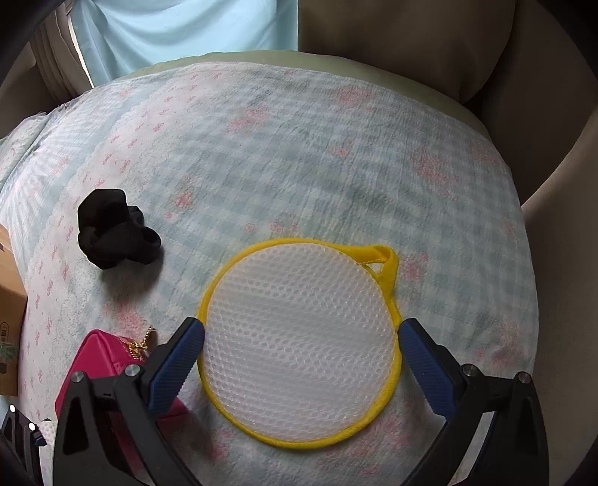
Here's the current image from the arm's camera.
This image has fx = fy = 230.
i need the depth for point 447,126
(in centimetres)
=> 19.4 centimetres
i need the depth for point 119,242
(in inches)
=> 4.4 inches
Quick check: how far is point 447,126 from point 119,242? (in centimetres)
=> 33.1 centimetres
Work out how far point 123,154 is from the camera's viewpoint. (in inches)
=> 7.4 inches
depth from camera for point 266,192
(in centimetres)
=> 15.7 centimetres
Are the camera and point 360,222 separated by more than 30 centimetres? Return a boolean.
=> False
